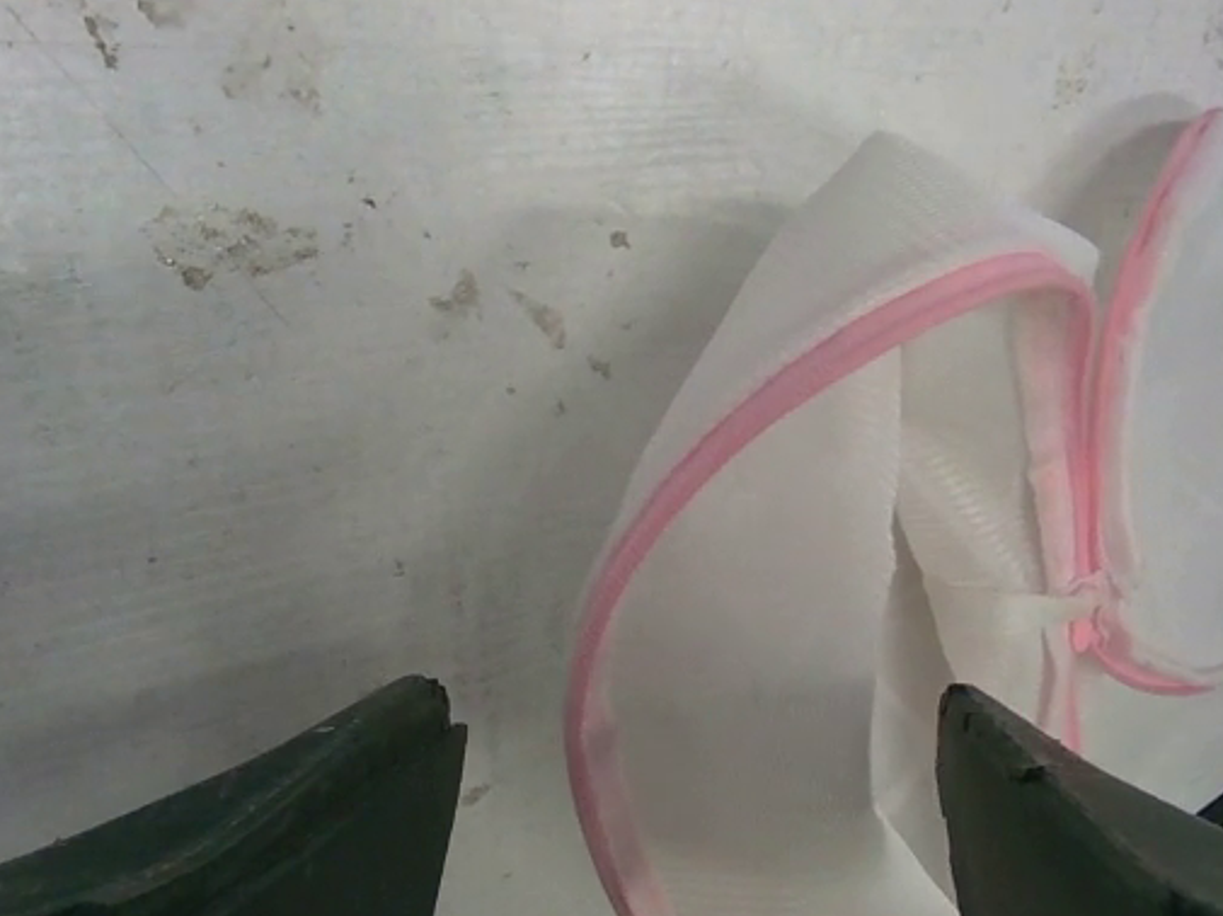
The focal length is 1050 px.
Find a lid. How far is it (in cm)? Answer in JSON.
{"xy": [1197, 405], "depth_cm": 31.8}
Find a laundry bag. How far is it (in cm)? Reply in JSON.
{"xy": [969, 490], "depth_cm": 22.0}
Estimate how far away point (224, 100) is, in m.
0.142
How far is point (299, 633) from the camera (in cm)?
16.5
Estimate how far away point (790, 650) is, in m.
0.160
